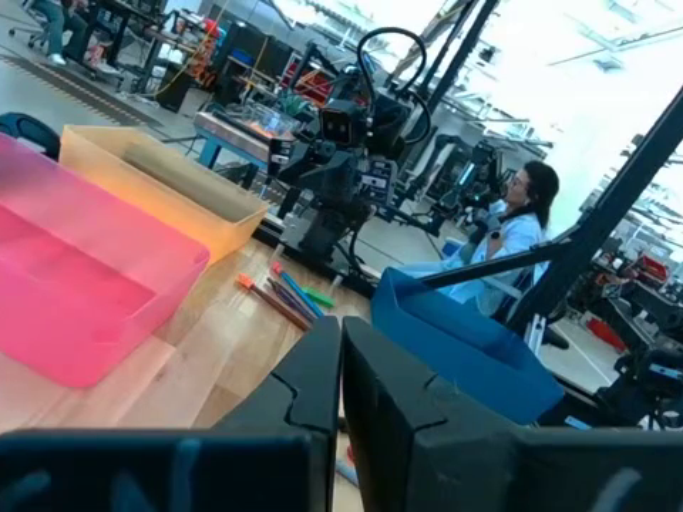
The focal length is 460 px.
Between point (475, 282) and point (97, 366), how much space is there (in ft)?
2.187

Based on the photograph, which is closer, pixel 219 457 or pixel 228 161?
pixel 219 457

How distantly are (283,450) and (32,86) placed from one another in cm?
487.2

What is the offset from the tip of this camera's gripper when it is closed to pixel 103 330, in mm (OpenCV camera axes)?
(-149, 26, 164)

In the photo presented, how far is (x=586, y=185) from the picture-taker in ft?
13.862

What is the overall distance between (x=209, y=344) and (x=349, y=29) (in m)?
4.189

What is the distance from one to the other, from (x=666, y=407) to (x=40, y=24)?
5815mm

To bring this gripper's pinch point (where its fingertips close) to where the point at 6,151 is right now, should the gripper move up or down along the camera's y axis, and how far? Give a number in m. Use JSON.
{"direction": "up", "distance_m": 0.124}

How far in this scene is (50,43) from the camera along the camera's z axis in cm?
427.6

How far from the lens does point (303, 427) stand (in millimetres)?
58

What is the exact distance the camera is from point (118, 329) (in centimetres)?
27.6

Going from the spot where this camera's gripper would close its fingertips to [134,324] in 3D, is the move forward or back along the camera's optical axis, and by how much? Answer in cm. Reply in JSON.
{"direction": "forward", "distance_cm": 18.8}

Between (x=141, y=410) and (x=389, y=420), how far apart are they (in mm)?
291

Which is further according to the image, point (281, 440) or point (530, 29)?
point (530, 29)

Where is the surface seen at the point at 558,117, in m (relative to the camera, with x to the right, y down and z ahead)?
(1.930, -1.240, 4.276)

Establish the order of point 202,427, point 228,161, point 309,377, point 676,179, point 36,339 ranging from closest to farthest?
point 309,377 → point 36,339 → point 202,427 → point 228,161 → point 676,179

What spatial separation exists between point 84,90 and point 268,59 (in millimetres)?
1793

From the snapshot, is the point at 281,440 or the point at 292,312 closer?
the point at 281,440

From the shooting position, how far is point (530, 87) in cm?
428.7

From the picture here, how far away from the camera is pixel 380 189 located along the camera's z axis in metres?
0.634

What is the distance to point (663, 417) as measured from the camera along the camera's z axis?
796 mm

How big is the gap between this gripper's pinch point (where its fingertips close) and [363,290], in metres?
0.663

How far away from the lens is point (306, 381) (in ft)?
0.235

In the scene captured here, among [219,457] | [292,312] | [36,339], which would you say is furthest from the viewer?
[292,312]

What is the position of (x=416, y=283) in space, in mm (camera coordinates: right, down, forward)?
(118, 45, 751)

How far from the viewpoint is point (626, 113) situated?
4.060m

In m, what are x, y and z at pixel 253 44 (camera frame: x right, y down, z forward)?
(-0.797, -1.913, 4.125)
